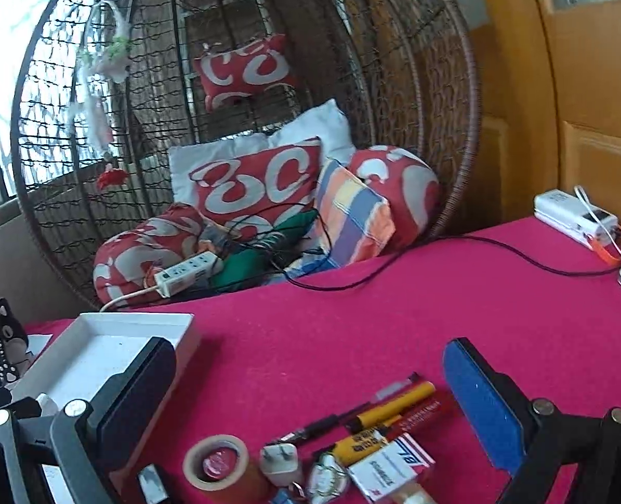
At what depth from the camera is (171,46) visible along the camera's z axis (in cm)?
78.2

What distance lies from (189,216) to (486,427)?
32.33 inches

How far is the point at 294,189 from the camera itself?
838 mm

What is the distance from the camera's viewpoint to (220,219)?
82.0cm

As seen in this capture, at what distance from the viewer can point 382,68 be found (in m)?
0.74

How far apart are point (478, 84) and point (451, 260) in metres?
0.30

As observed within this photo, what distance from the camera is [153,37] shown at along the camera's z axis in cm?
71.9

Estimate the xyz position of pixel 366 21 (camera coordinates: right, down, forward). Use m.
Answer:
(0.164, -0.674, 0.748)

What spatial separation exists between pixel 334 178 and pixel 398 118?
0.845 ft

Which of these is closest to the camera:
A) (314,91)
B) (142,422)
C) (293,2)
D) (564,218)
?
(142,422)

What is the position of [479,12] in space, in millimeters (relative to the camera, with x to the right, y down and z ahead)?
(337, -473, 436)

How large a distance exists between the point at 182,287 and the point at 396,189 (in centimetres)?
39.1

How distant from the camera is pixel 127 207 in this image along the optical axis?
78.6 centimetres

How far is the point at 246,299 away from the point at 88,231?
496 mm

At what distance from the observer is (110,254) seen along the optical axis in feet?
1.78

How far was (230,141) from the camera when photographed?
95.9 centimetres

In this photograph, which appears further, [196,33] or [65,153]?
[196,33]

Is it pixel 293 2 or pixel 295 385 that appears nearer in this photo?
pixel 295 385

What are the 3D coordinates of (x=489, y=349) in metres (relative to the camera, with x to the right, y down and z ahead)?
(0.174, 0.096, 0.267)

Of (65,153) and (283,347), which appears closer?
(283,347)

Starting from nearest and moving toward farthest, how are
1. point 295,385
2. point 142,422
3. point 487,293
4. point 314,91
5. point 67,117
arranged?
1. point 142,422
2. point 295,385
3. point 487,293
4. point 67,117
5. point 314,91

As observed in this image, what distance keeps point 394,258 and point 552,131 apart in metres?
0.37

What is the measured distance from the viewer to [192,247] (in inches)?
27.17
